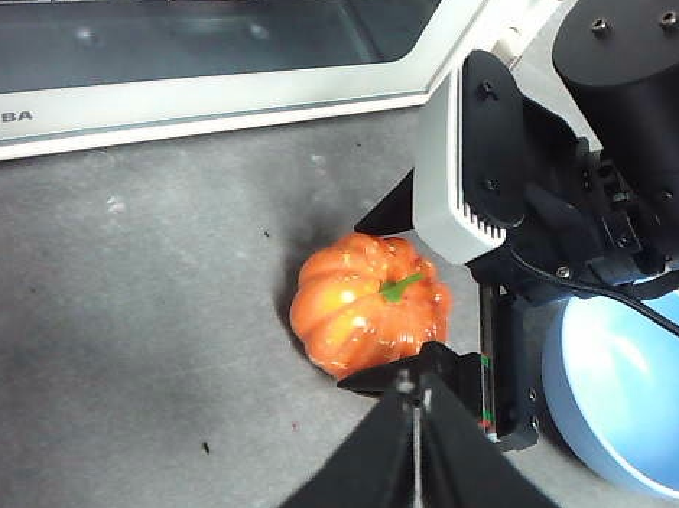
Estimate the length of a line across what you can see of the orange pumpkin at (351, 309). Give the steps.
True size ≈ 8.3 cm
Endpoints: (297, 336), (434, 268)
Size in the image = √((434 - 297)² + (336 - 268)²) = 153 px
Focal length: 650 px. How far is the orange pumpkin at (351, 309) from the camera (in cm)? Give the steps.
Depth = focal length × true size / size in the image = 650 × 8.3 / 153 = 35.3 cm
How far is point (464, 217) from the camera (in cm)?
22.0
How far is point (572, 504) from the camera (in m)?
0.375
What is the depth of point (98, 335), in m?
0.308
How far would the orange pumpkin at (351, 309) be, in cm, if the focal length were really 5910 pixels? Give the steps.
Depth = focal length × true size / size in the image = 5910 × 8.3 / 153 = 320.6 cm
